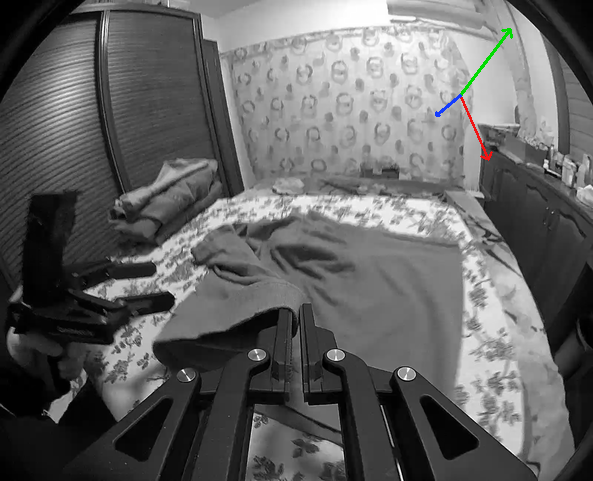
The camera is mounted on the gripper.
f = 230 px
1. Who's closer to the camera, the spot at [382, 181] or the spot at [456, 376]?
spot at [456, 376]
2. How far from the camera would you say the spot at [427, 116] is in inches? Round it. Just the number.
56
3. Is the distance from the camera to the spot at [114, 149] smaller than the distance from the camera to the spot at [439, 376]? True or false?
false
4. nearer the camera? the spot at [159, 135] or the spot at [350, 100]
spot at [159, 135]
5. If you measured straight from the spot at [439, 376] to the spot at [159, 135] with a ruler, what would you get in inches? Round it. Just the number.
48
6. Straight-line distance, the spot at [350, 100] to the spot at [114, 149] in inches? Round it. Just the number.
69
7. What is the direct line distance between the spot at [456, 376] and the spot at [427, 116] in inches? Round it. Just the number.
80
